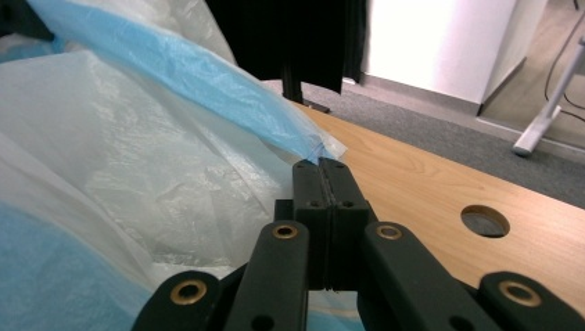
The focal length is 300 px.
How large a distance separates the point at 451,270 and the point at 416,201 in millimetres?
97

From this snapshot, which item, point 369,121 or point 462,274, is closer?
point 462,274

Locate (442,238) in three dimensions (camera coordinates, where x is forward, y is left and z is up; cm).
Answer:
(33.0, -16.5, -8.1)

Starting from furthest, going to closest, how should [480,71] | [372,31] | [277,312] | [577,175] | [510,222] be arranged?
[372,31] > [480,71] > [577,175] > [510,222] > [277,312]

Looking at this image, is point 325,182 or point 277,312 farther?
point 325,182

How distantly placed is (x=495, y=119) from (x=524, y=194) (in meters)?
1.409

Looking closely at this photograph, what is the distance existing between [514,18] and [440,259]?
5.055 feet

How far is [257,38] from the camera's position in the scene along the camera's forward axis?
4.878 ft

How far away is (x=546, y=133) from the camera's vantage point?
1.415m

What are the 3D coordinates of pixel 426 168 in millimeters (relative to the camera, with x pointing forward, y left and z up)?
(420, -187, -4)

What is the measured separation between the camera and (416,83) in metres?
1.720

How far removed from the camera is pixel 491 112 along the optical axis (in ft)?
5.196

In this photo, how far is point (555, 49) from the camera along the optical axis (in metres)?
2.118

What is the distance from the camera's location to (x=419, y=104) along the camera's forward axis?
173.8 cm

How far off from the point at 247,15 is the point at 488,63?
1.166 meters

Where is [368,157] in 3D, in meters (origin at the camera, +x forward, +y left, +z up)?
(0.450, -0.112, 0.012)

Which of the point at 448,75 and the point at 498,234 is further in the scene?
the point at 448,75

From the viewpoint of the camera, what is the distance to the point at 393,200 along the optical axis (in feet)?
1.247

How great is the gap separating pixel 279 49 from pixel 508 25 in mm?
1043

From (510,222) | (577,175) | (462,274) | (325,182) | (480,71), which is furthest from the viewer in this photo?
(480,71)

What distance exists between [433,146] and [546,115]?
0.589 meters

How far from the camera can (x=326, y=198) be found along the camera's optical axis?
85mm

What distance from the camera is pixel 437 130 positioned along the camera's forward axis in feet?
5.001
